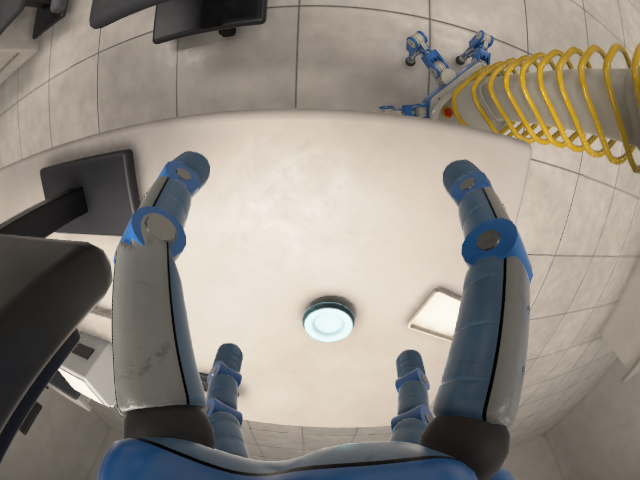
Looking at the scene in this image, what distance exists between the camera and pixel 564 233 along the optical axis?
4.172 ft

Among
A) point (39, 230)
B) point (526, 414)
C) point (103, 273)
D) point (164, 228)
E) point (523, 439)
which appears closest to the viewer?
point (164, 228)

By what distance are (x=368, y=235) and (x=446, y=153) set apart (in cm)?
20.0

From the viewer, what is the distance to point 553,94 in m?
0.396

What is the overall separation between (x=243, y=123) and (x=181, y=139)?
11.9 centimetres

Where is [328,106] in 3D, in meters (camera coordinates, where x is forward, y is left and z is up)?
(1.061, -0.037, 0.589)

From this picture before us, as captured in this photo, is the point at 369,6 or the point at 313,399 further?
the point at 369,6

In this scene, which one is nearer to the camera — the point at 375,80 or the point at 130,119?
the point at 375,80

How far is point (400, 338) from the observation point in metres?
0.576

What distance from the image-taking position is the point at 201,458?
28mm

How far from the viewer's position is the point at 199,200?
441 millimetres

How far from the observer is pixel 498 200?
2.77 inches

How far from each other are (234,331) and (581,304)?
9.489ft

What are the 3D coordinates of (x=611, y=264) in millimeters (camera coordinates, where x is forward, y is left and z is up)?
(1372, -2755, -232)

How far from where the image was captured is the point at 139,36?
33.74 inches

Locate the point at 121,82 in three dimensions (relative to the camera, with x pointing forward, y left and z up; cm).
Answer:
(96.5, 108.3, 85.9)

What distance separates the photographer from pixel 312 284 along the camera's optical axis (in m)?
0.512

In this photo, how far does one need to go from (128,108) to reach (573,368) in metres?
5.254

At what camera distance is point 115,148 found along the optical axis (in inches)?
15.48

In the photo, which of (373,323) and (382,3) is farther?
(382,3)

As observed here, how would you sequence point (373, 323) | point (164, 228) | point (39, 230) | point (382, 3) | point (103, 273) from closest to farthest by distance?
point (164, 228), point (103, 273), point (39, 230), point (373, 323), point (382, 3)

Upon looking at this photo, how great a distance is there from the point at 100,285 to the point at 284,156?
1.052 feet

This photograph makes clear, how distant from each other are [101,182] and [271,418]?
89.1 cm
